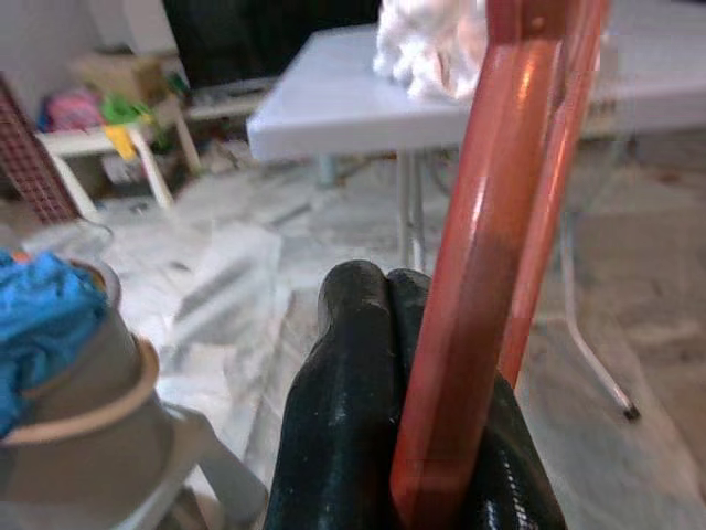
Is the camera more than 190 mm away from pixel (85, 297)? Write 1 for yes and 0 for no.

1

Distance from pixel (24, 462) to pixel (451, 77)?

576 mm

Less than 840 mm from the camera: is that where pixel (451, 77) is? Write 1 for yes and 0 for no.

1

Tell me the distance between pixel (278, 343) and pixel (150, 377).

636 mm

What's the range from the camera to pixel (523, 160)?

56 mm

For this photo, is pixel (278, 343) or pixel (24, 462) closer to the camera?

Pixel (24, 462)

